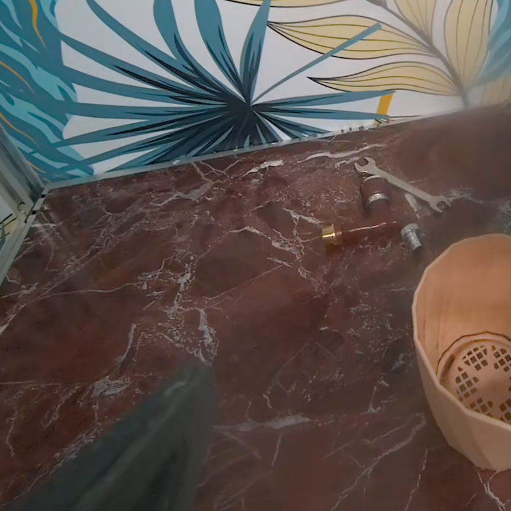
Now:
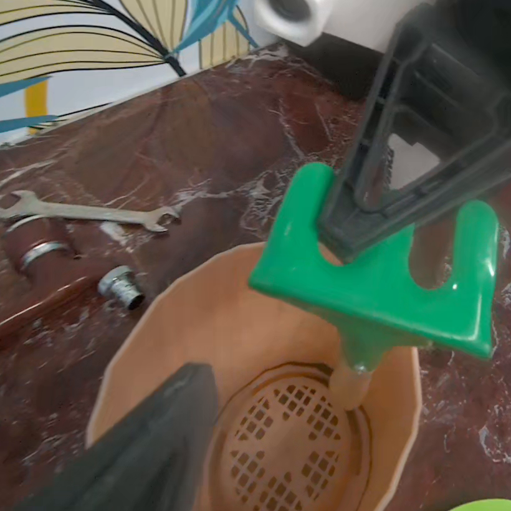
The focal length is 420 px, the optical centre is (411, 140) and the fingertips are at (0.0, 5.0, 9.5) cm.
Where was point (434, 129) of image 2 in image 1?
out of view
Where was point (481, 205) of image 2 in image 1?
out of view
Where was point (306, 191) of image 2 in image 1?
out of view
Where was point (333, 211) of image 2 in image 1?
out of view
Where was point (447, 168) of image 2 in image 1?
out of view
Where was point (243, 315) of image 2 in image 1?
[489, 279]
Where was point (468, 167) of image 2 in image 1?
out of view
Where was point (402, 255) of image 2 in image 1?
out of view
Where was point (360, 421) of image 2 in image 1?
out of view
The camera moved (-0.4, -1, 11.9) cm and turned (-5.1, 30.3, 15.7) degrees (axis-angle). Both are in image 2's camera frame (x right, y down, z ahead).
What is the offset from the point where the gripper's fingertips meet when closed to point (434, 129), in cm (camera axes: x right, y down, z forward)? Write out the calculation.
Same point in image 1: out of view, so can't triangulate
Estimated depth ≈ 16.7 cm
Right of the camera = (x - centre x) × depth / focal length = (434 - 411) × 16.7 / 420 = 0.9 cm
Down from the camera = (y - centre y) × depth / focal length = (129 - 140) × 16.7 / 420 = -0.4 cm
Offset = (right, down, depth) - fingertips = (0.9, -0.4, 16.7) - (0.0, 5.0, 9.5) = (0.9, -5.4, 7.2) cm
Between the fingers? no
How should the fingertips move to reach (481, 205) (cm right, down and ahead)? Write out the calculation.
Same point in image 1: out of view, so can't triangulate
Estimated depth ≈ 14.3 cm
Right of the camera = (x - centre x) × depth / focal length = (481 - 411) × 14.3 / 420 = 2.4 cm
Down from the camera = (y - centre y) × depth / focal length = (205 - 140) × 14.3 / 420 = 2.2 cm
Offset = (right, down, depth) - fingertips = (2.4, 2.2, 14.3) - (0.0, 5.0, 9.5) = (2.4, -2.8, 4.8) cm
Between the fingers? no
